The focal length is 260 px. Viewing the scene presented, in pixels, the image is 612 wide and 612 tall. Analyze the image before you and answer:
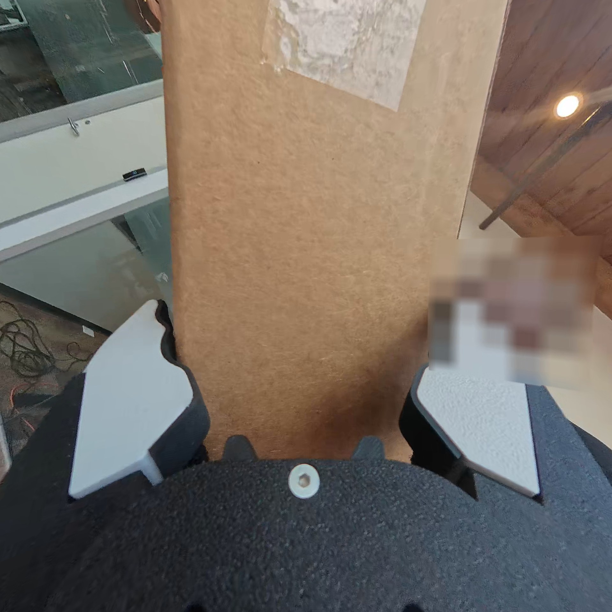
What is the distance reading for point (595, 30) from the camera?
1.300m

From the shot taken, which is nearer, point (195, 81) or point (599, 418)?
point (195, 81)

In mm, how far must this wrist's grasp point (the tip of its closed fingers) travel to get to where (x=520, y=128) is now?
2465

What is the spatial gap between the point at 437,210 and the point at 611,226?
2429mm

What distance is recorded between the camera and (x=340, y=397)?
10.3 centimetres

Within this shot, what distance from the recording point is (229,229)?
0.076 m

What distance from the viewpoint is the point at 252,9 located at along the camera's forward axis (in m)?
0.064

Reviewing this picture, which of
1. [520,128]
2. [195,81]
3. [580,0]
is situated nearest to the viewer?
[195,81]

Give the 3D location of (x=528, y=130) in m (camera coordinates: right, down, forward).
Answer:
(1.480, -1.163, 1.704)

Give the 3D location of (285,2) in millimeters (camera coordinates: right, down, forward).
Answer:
(-5, -76, 64)

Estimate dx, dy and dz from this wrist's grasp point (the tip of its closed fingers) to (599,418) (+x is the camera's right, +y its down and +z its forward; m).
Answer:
(1.564, 0.609, 1.223)

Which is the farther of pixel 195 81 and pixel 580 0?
pixel 580 0

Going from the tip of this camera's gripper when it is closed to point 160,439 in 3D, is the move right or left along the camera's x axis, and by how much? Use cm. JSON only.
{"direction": "left", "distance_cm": 3.3}

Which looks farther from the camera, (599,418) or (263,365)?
(599,418)

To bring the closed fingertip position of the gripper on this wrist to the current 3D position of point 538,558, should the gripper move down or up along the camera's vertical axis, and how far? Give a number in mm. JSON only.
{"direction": "down", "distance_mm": 52}

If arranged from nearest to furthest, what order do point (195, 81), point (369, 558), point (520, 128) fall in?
point (369, 558)
point (195, 81)
point (520, 128)

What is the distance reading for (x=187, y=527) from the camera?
1.72 inches

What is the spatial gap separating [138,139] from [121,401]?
106.59 inches

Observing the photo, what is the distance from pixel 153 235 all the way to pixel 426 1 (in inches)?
91.38

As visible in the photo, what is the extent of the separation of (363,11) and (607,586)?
0.131 metres

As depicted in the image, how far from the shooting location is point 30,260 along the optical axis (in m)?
1.675

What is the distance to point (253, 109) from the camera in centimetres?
6.9

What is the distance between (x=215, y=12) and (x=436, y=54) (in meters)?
0.062

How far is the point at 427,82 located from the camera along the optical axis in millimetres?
78

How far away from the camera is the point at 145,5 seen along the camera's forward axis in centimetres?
270.0

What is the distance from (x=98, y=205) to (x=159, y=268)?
0.715 meters

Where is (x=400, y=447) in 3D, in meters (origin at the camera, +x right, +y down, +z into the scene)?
(0.044, 0.066, 0.119)
